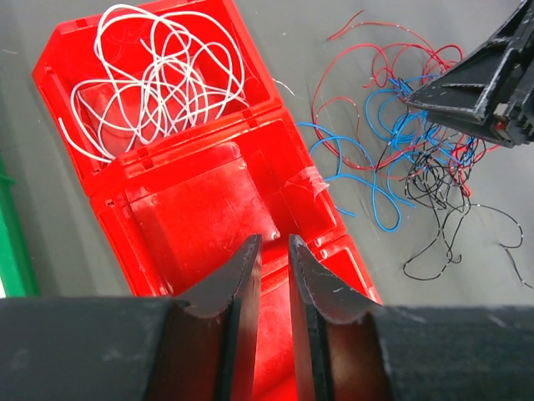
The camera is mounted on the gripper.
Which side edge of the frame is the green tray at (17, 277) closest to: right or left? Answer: left
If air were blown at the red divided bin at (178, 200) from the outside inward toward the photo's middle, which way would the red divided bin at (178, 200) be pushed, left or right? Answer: right
